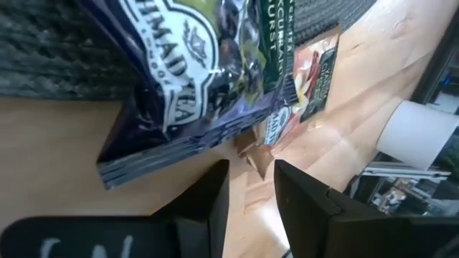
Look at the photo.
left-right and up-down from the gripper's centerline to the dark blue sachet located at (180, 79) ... 2.0 cm left, 4.9 cm up
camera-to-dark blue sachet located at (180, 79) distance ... 4.5 cm
